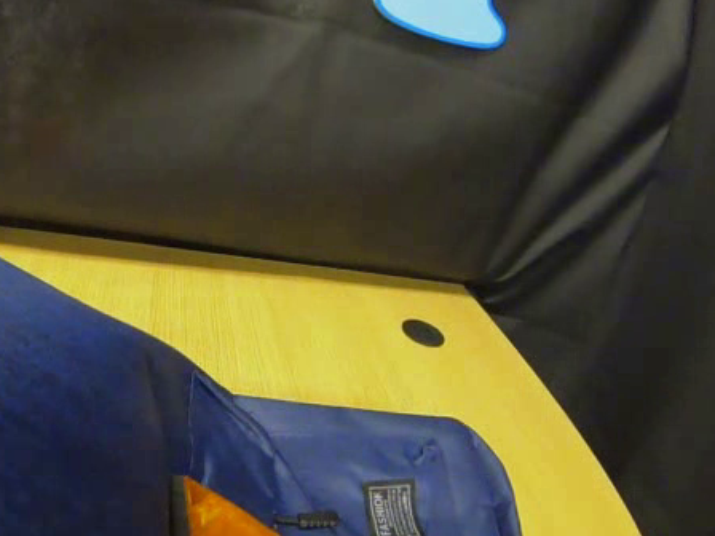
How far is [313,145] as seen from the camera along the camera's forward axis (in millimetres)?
481

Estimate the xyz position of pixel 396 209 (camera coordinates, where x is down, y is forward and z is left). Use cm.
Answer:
(-7.1, 56.3, -4.5)

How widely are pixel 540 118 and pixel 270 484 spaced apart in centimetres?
54.5

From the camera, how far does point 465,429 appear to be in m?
0.296

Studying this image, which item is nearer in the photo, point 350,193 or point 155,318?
point 155,318

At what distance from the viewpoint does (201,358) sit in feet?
1.262

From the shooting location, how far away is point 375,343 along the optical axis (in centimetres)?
50.0

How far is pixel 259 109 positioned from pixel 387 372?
29.3 cm

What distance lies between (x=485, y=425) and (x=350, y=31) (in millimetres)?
418

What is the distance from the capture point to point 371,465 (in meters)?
0.253

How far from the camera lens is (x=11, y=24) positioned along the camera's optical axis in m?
0.300

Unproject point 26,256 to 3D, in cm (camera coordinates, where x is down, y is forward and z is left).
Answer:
(-1.4, 40.7, 30.8)

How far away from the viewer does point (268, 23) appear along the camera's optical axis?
0.398 meters

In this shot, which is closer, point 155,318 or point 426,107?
point 155,318

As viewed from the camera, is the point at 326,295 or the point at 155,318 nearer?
the point at 155,318

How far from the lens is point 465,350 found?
55.3 cm

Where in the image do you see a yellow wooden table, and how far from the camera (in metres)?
(350, 323), 0.516 metres

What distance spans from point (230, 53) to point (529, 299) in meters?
0.557
